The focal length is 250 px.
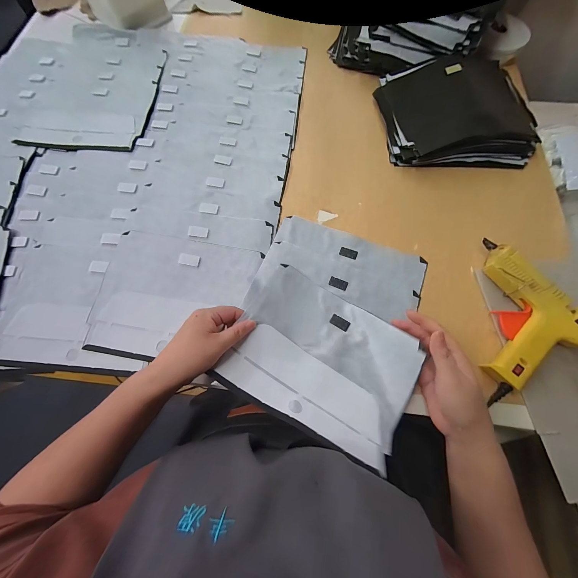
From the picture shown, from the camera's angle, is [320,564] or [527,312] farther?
[527,312]

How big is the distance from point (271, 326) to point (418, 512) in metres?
0.24

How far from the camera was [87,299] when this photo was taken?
39.2 cm

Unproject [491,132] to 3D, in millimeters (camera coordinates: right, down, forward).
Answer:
(368, -285, 456)

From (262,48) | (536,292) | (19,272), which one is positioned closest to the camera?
(536,292)

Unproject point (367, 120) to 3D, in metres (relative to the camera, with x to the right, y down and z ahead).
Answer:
(0.165, -0.353, 0.524)

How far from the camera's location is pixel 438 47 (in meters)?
0.50

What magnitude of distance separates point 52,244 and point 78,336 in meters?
0.18

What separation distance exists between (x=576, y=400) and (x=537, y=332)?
100 mm

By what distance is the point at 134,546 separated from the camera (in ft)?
0.54

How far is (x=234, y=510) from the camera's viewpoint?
0.607ft

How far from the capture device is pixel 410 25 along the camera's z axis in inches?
19.20

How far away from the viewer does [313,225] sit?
44.5 centimetres

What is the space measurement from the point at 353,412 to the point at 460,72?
64.2cm

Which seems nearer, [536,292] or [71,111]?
[536,292]

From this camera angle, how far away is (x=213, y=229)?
435 mm

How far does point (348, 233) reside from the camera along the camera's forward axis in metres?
0.44

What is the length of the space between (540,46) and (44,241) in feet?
3.98

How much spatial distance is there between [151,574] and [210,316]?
213mm

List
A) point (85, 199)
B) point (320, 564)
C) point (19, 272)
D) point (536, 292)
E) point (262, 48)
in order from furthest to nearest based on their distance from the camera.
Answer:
point (262, 48) > point (85, 199) > point (19, 272) > point (536, 292) > point (320, 564)

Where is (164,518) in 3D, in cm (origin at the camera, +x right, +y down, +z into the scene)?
(-9.0, 16.5, 18.1)

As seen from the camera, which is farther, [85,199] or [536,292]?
[85,199]

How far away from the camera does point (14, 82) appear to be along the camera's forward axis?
0.60m
